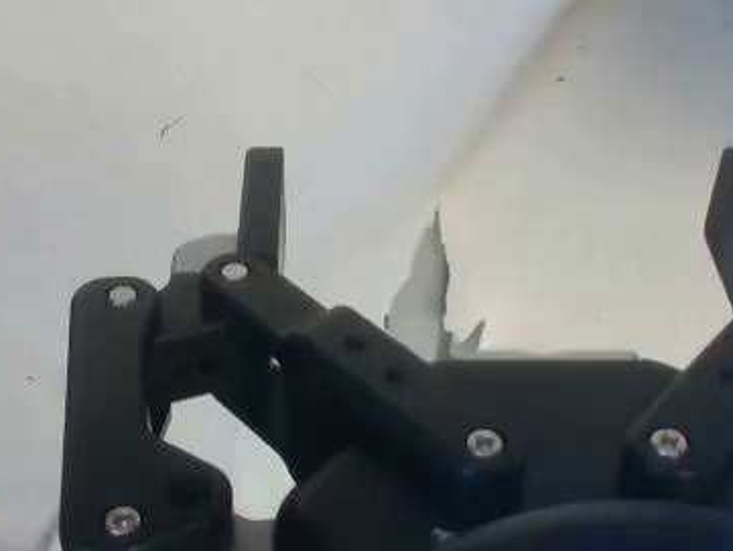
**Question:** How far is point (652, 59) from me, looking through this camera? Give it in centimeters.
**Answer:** Roughly 62.1 cm.

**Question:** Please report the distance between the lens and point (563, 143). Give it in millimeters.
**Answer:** Around 655 mm.

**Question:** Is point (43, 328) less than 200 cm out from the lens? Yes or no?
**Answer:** Yes.

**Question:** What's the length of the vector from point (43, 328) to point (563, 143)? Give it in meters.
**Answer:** roughly 0.321 m

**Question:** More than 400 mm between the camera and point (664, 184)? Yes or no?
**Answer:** Yes.

